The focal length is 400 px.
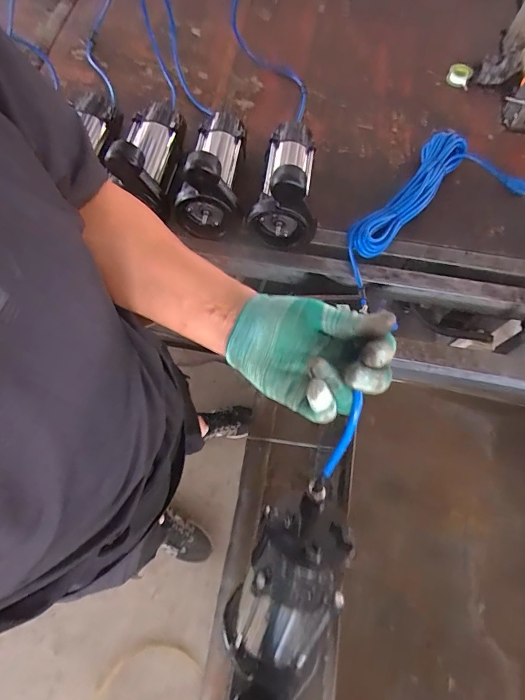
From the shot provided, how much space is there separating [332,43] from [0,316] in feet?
3.861

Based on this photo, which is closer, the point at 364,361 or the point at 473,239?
the point at 364,361

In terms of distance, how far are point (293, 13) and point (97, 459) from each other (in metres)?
1.224

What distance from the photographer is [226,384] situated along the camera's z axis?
1403 mm

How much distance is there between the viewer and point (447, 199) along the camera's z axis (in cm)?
80.5

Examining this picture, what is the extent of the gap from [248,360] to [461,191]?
0.699m

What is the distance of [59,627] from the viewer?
3.832ft

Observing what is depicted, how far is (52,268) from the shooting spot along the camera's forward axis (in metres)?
0.254

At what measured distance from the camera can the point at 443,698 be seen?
650 mm

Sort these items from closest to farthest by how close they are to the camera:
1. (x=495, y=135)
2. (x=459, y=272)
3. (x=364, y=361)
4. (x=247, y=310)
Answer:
(x=364, y=361) → (x=247, y=310) → (x=459, y=272) → (x=495, y=135)

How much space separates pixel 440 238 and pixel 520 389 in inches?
12.18

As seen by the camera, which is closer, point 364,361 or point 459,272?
point 364,361

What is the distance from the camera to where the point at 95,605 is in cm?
119.6

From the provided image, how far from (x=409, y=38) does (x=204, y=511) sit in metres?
1.347

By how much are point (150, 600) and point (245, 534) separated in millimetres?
870

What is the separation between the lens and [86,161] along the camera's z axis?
38.0 centimetres

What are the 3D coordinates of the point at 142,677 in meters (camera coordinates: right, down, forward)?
(-0.344, 0.942, 1.150)

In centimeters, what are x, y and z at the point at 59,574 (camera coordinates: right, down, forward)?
(-18.6, 20.5, 36.6)

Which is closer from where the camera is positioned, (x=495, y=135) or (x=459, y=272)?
(x=459, y=272)

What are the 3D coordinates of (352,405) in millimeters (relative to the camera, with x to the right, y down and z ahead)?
(74, 45, 330)

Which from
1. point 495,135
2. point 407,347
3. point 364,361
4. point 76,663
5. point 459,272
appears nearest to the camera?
point 364,361

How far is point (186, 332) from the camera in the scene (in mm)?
397

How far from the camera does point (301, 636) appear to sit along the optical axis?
1.513 ft
